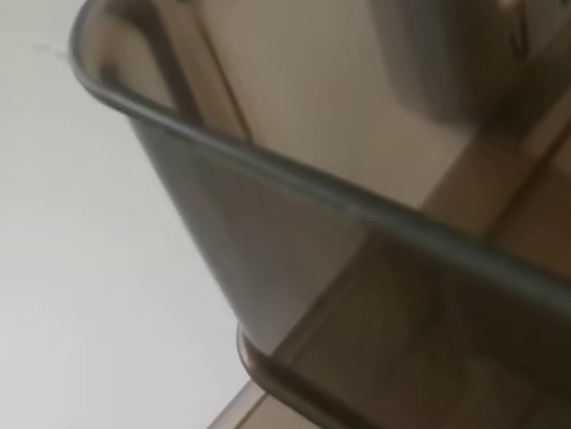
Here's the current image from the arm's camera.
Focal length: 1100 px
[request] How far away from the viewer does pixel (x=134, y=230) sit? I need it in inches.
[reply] 20.8
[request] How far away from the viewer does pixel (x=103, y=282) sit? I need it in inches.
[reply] 20.2
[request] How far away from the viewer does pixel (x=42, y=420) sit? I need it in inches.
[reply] 18.6
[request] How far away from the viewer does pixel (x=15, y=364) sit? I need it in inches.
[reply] 19.5
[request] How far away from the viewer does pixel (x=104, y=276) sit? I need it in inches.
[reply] 20.3
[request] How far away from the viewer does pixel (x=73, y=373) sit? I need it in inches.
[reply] 19.0
